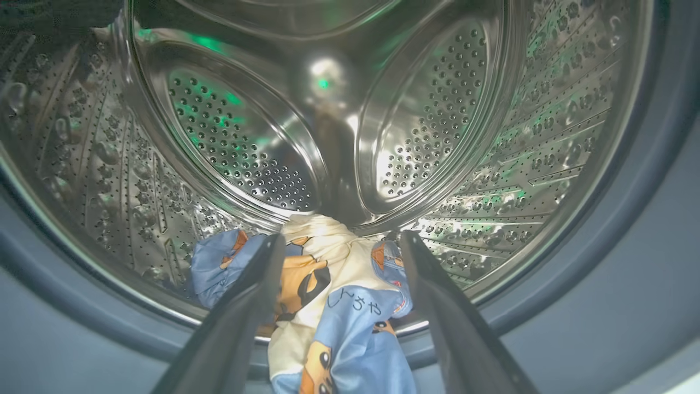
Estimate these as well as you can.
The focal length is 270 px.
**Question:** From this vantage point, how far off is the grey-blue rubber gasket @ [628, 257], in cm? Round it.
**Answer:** 11 cm.

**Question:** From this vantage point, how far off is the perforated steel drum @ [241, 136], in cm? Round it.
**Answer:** 41 cm.

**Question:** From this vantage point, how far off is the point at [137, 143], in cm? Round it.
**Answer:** 34 cm.

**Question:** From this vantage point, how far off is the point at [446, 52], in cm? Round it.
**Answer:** 37 cm.

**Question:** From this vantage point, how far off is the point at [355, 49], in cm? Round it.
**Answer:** 35 cm.

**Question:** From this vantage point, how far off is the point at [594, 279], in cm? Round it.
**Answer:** 13 cm.

